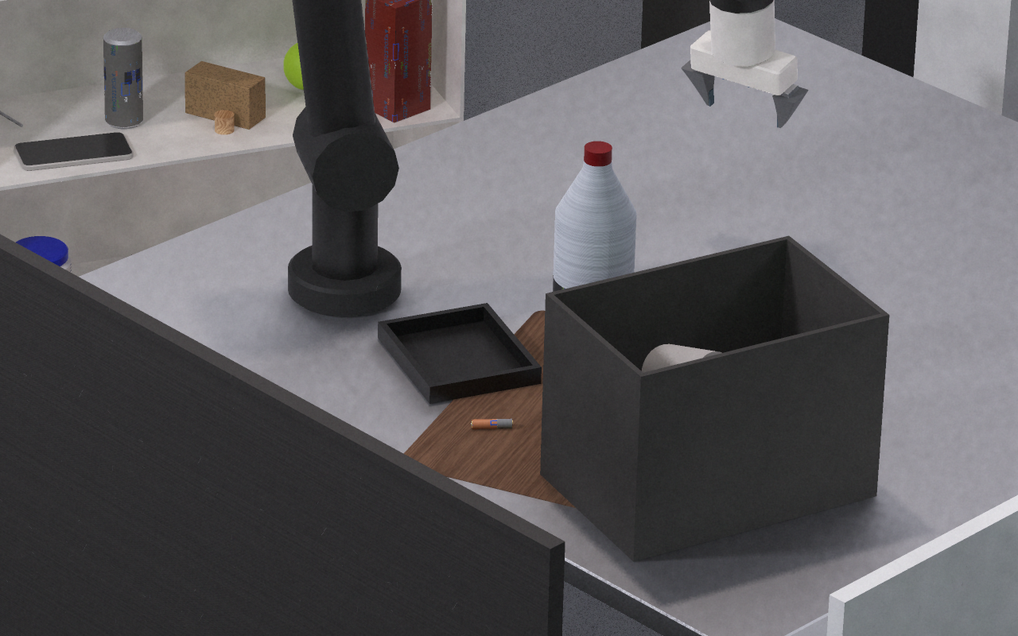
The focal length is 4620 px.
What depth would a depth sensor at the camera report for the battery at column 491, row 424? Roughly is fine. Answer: Roughly 5.0 m.
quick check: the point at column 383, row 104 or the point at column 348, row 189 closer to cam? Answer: The point at column 348, row 189.
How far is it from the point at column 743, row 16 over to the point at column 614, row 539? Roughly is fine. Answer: Roughly 0.7 m.
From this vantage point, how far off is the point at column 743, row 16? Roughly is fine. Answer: Roughly 5.2 m.
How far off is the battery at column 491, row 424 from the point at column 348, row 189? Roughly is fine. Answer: Roughly 0.3 m.
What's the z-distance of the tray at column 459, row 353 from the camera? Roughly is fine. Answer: Roughly 5.2 m.
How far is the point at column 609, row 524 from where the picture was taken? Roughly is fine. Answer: Roughly 4.8 m.
